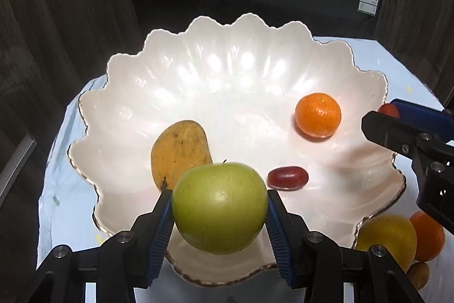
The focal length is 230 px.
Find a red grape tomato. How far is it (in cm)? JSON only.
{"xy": [287, 178], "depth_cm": 16.7}
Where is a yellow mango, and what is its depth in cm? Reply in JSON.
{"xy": [178, 150], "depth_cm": 16.3}
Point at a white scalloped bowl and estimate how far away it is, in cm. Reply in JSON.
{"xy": [134, 115], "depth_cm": 21.1}
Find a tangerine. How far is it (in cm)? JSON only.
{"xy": [318, 115], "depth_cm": 18.5}
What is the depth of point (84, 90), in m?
0.287
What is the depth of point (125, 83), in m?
0.211
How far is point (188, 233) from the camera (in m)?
0.090
